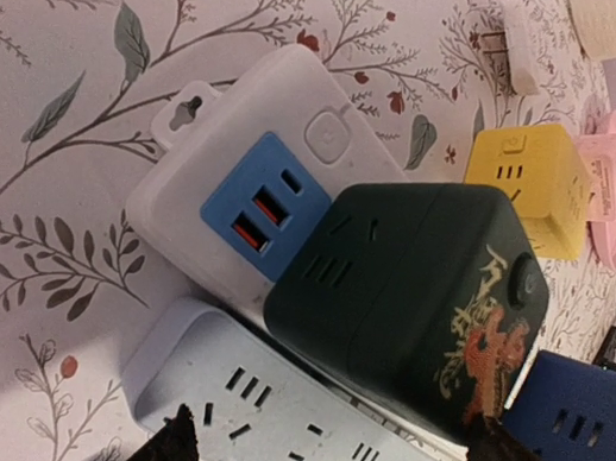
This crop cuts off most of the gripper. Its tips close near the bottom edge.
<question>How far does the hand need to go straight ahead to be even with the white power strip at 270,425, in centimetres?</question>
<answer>About 2.3 cm.</answer>
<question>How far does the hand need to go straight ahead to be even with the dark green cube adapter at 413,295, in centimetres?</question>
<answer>About 0.6 cm.</answer>
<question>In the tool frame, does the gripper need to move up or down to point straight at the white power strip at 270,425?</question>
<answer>The gripper should go down.</answer>
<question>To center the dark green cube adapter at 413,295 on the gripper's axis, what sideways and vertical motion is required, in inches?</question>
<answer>You'd move 0.7 in right and 1.6 in up.</answer>
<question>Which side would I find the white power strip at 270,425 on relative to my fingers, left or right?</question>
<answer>Easy: left.</answer>
